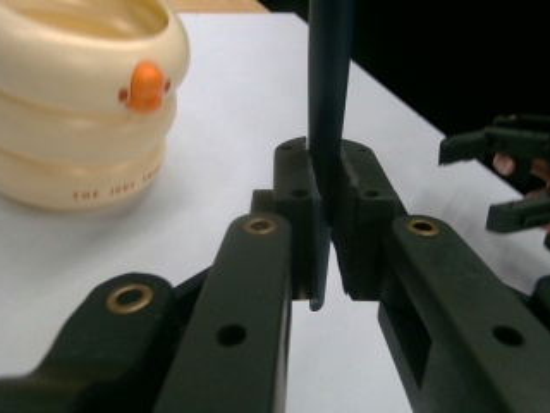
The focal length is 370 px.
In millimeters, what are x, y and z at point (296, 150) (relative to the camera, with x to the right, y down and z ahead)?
(6, -16, 109)

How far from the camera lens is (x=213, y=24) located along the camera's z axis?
1.427ft

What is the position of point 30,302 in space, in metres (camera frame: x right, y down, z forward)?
(-0.109, 0.043, 0.173)

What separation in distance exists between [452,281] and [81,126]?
16.1 centimetres

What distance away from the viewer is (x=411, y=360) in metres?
0.07

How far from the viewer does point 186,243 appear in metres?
0.22

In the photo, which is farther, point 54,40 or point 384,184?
point 54,40

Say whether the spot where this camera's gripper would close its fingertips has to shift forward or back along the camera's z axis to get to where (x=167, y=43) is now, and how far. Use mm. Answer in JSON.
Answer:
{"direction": "forward", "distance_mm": 66}

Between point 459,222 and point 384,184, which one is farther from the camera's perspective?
point 459,222

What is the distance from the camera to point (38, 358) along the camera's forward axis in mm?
160

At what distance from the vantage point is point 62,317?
6.82 inches

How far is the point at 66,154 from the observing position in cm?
17.2

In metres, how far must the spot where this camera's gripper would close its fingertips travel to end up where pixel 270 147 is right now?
0.22

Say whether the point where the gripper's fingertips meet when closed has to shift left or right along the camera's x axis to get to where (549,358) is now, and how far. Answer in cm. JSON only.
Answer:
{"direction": "right", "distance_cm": 2.4}

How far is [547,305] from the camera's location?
5.8 cm

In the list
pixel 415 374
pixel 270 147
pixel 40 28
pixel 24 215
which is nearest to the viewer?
pixel 415 374

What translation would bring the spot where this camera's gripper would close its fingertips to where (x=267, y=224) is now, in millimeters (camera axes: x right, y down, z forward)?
(-13, 8, -26)

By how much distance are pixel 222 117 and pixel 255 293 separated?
0.911 feet

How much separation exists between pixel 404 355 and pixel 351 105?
39.9cm

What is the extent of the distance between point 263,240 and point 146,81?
0.12 meters

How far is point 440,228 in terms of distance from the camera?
0.08 meters

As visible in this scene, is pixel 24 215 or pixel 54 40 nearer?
pixel 54 40

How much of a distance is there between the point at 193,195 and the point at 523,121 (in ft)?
0.89

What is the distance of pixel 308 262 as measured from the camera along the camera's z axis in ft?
0.29

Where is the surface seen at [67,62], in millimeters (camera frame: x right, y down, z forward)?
(-77, -53, 143)

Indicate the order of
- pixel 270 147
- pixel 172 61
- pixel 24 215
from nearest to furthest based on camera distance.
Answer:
1. pixel 172 61
2. pixel 24 215
3. pixel 270 147

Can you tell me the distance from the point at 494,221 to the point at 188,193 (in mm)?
202
